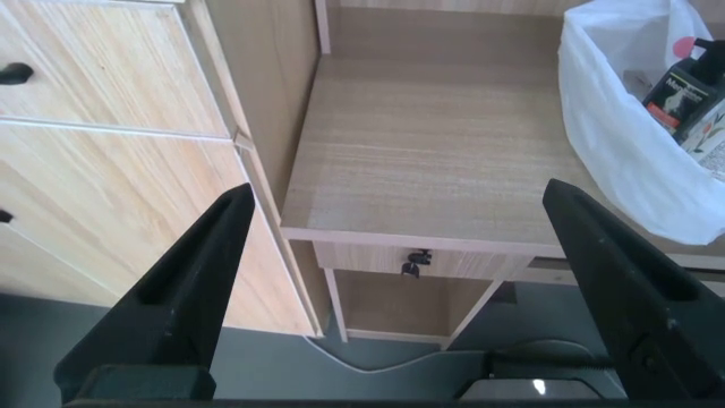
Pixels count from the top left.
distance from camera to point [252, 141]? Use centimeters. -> 36.7 cm
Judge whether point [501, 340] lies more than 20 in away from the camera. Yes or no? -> yes
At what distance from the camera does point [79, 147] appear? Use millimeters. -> 375 mm
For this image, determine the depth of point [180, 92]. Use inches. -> 11.7 in
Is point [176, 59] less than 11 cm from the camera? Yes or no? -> no
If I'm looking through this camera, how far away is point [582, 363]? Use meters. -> 1.004 m
